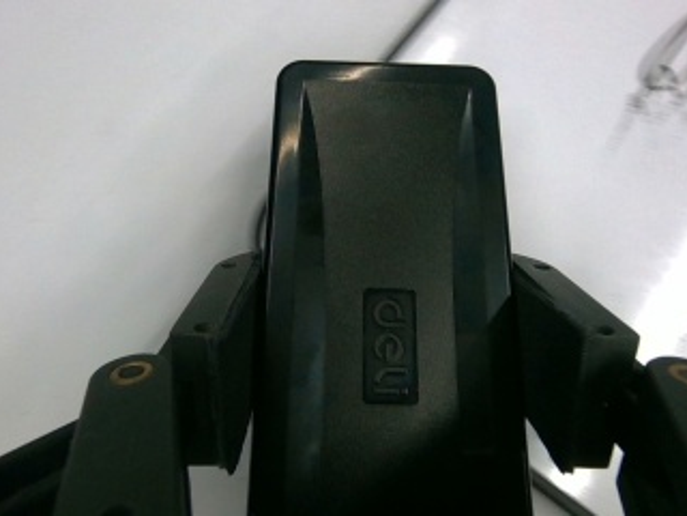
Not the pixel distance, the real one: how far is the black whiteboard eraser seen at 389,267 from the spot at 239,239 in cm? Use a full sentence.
A straight line from the black whiteboard eraser seen at 389,267 to the spot at 239,239 would be 6.3 centimeters long.
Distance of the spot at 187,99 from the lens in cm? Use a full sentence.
The distance between the lens and the spot at 187,99 is 14.3 centimeters.
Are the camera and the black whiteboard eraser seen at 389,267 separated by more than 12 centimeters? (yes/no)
no
